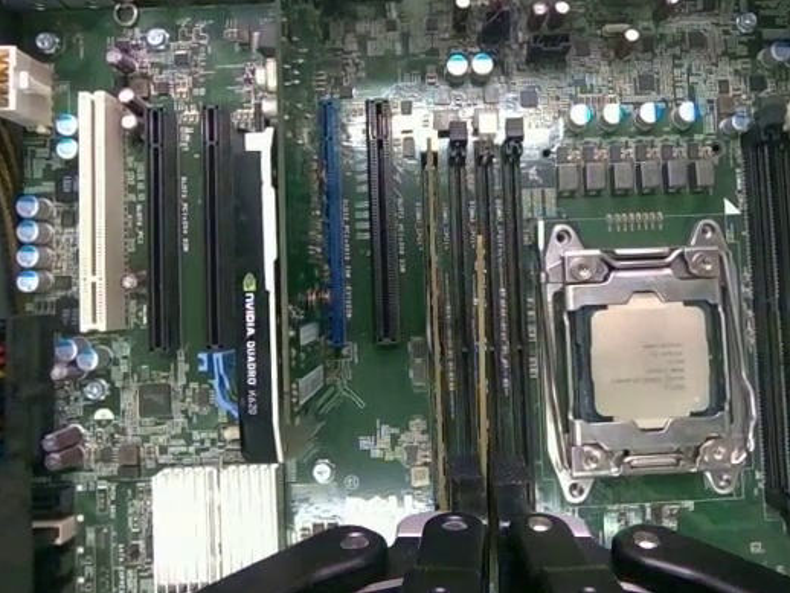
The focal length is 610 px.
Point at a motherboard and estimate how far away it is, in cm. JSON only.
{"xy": [438, 247], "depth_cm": 22.7}
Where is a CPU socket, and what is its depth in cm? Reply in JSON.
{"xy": [648, 395], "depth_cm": 22.0}
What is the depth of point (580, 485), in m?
0.22
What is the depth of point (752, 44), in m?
0.24
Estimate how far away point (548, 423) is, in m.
0.22
